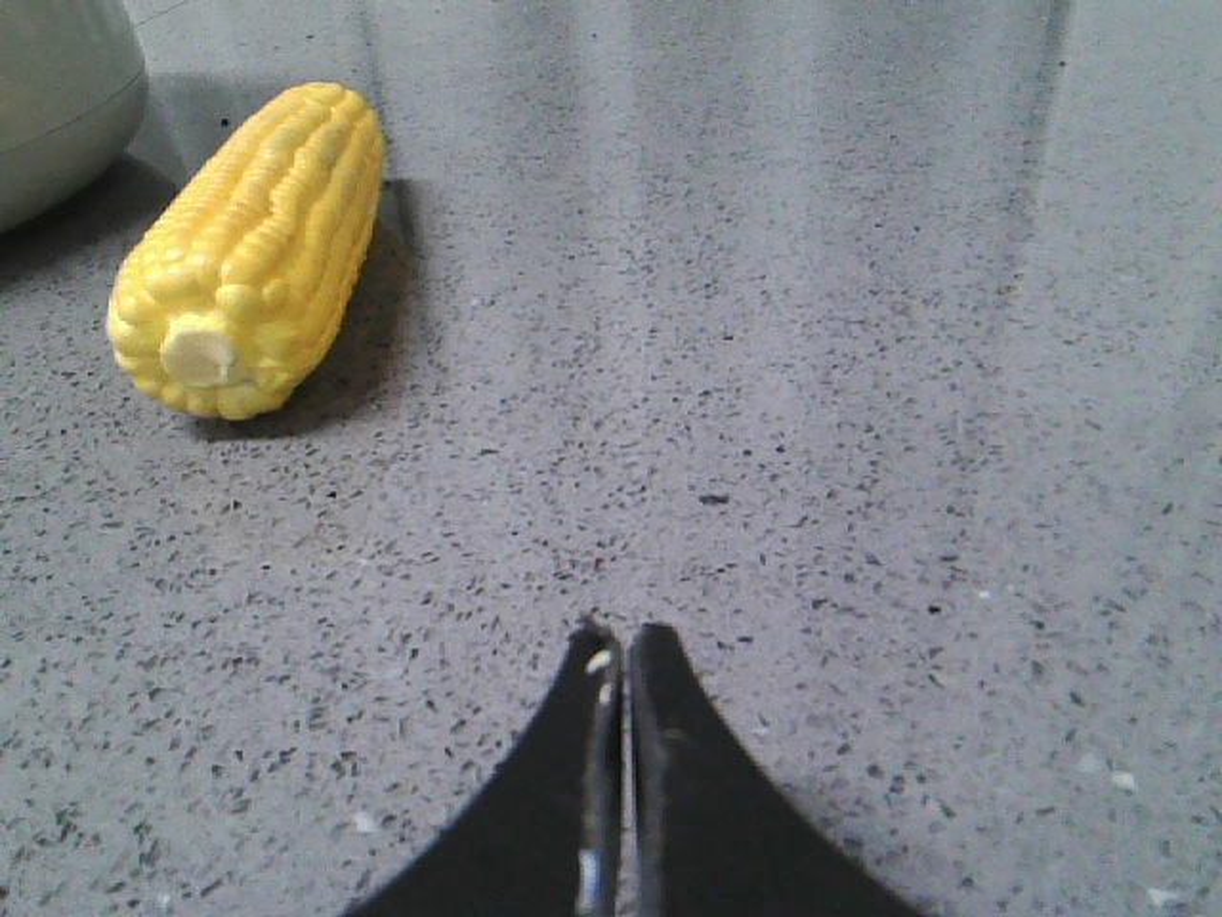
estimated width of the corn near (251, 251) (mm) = 50
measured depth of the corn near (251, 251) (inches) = 8.3
